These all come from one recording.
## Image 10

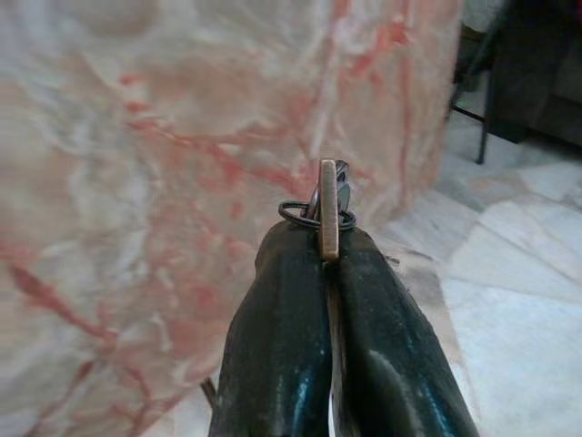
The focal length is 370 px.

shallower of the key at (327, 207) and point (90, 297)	the key at (327, 207)
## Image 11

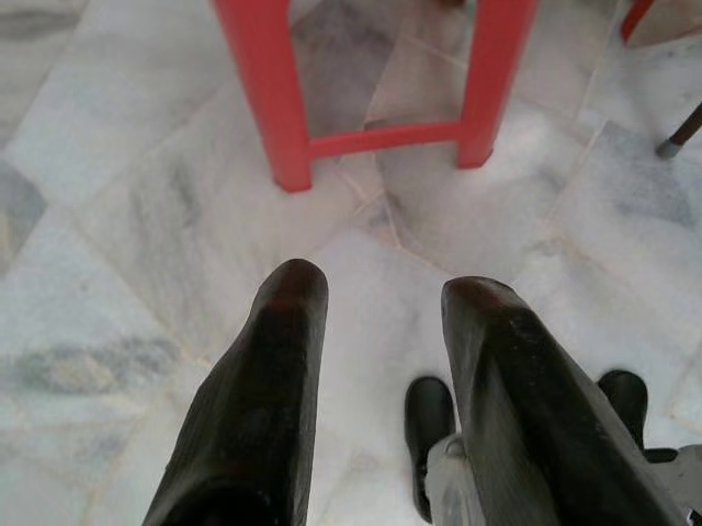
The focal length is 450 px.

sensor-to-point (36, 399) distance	27.1 inches
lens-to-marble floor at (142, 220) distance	28.4 inches
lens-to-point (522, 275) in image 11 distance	26.7 inches
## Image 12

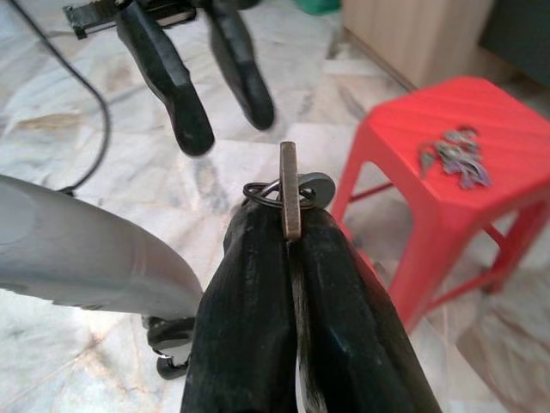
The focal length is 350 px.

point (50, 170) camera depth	49.1 inches
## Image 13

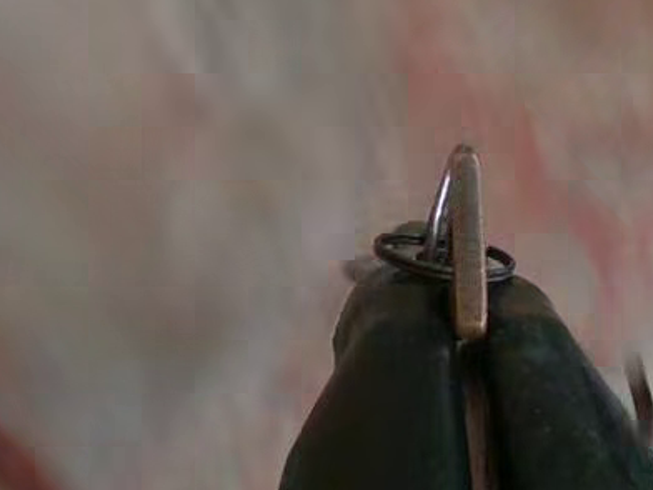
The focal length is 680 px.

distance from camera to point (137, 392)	9.7 inches
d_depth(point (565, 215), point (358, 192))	4.5 inches
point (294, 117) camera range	7.8 inches
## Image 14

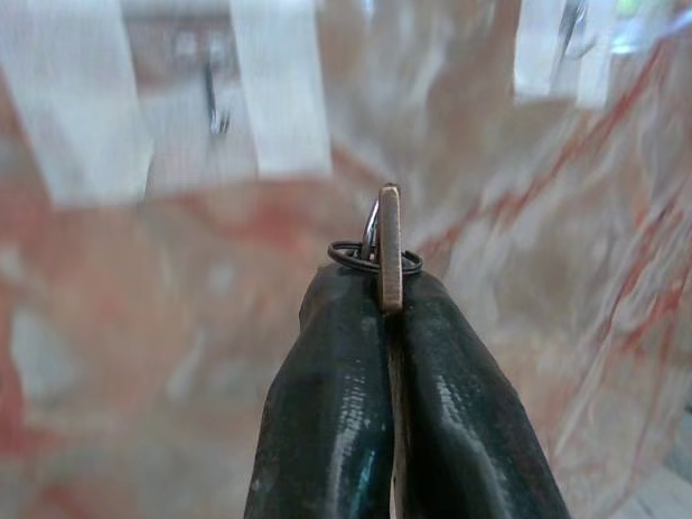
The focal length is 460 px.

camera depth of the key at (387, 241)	3.2 inches
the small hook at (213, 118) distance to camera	6.1 inches
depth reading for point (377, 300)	3.0 inches
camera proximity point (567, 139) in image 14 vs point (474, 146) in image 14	point (474, 146) in image 14
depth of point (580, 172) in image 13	12.8 inches
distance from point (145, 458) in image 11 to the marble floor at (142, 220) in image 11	14.6 inches
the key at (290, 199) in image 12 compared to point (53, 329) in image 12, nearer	the key at (290, 199) in image 12
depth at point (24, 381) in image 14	6.1 inches
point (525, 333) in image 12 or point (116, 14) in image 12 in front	point (116, 14) in image 12
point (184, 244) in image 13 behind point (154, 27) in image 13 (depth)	2.0 inches
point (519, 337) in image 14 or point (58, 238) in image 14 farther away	point (519, 337) in image 14
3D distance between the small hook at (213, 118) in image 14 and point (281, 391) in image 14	4.8 inches
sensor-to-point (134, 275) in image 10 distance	15.7 inches
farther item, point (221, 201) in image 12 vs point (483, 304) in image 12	point (221, 201) in image 12
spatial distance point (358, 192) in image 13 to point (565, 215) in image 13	6.4 inches
